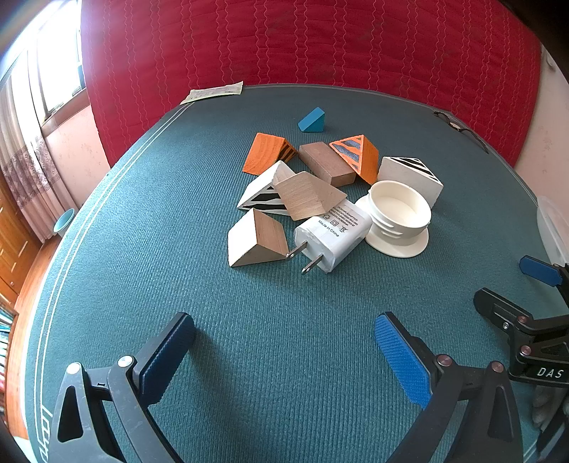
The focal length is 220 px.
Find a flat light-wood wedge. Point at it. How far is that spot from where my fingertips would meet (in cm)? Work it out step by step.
Where the fingertips would meet: pixel (285, 308), depth ≈ 13.1 cm
Flat light-wood wedge: pixel (308, 194), depth ≈ 12.8 cm
Forward = object depth − fingertip depth = 12.8 − 13.1 = -0.3 cm
Right of the fingertips ≈ 1.3 cm
Down from the fingertips ≈ -6.8 cm
Total distance = √(forward² + right² + down²) = √((-0.3)² + 1.3² + (-6.8)²) = 6.9 cm
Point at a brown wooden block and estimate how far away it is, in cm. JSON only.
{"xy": [325, 167], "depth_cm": 17.5}
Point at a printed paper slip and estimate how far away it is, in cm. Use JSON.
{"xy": [213, 93], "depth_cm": 39.2}
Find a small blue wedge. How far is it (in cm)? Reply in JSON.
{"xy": [312, 120], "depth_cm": 23.9}
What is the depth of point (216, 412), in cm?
8.4
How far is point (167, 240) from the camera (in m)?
0.147
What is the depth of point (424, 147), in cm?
24.7
